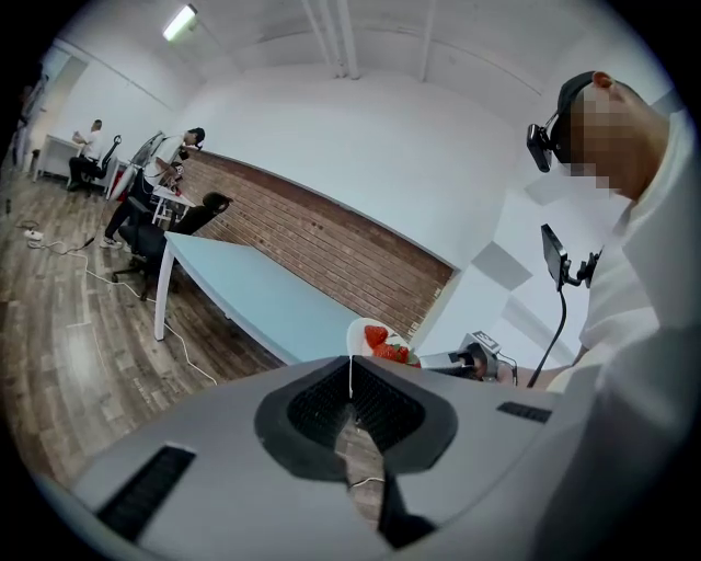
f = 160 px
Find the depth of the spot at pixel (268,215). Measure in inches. It's 53.6 in away.
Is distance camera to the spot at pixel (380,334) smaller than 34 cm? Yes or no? yes
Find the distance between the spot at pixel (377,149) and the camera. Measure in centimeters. Its depth is about 106.0 cm.
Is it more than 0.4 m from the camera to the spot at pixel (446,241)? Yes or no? yes
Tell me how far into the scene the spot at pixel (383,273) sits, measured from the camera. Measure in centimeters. Close to 122.3 cm.
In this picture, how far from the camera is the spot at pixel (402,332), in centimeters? 121.2 cm from the camera.
